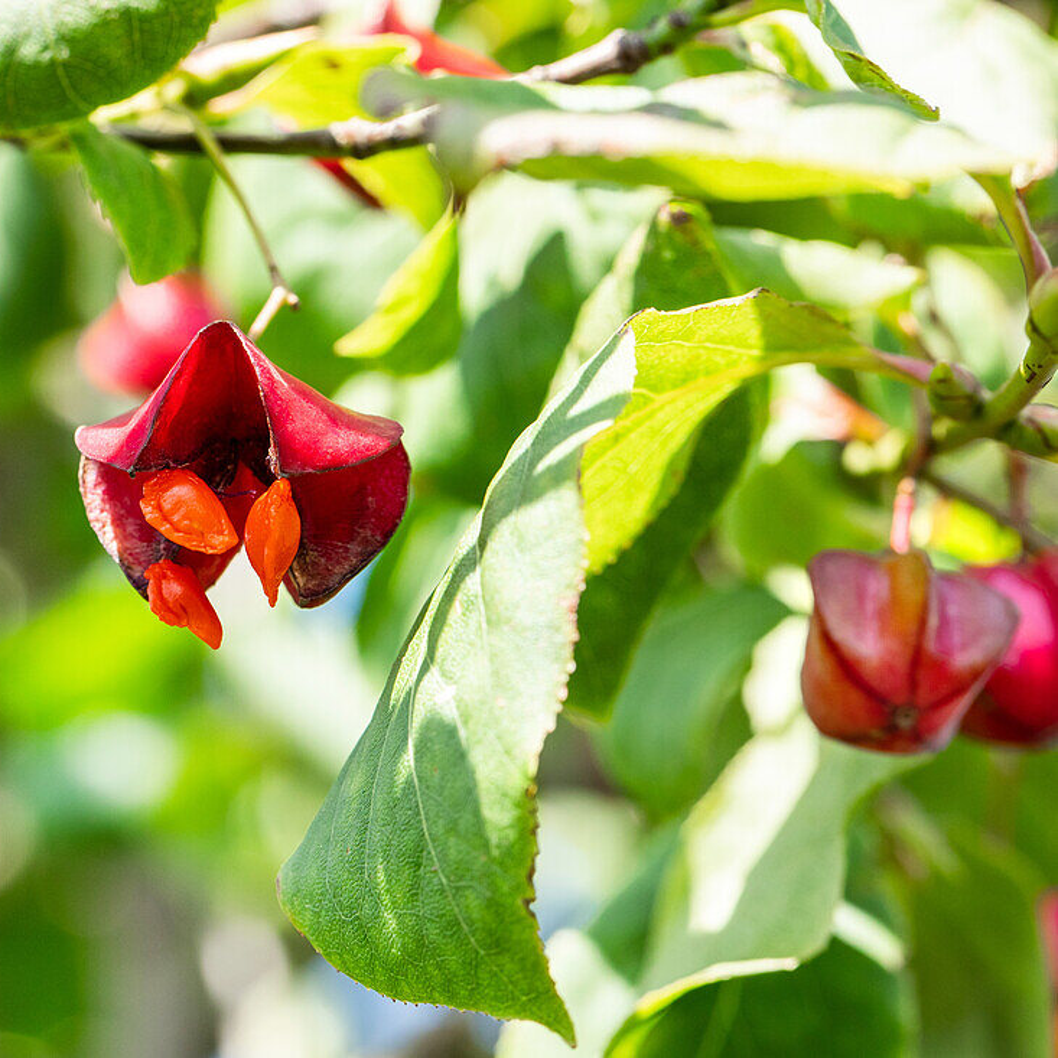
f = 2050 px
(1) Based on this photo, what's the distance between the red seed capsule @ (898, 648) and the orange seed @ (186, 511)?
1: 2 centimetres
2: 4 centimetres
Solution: 2
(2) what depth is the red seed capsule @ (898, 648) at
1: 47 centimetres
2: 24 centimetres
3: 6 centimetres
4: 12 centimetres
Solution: 4
